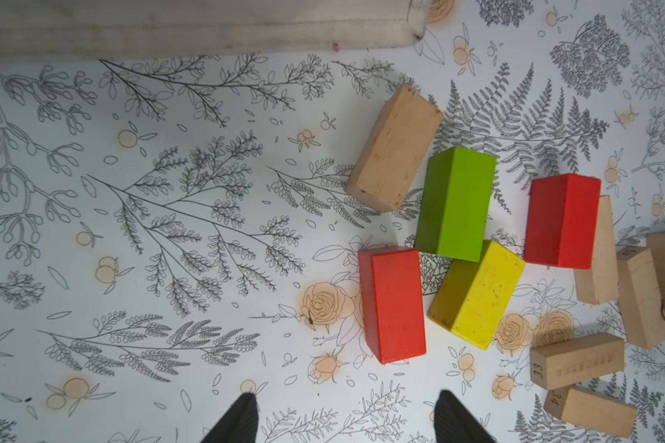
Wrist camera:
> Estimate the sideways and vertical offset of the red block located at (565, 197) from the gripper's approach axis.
right 5.8 inches / up 1.3 inches
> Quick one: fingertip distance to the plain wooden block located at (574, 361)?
8.3 inches
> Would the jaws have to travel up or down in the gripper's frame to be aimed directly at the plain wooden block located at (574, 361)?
down
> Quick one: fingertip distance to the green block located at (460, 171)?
5.3 inches
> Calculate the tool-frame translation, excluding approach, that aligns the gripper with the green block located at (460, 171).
right 2.7 inches / up 2.0 inches
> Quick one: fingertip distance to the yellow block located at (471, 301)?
4.4 inches
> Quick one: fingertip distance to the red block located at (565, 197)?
7.5 inches
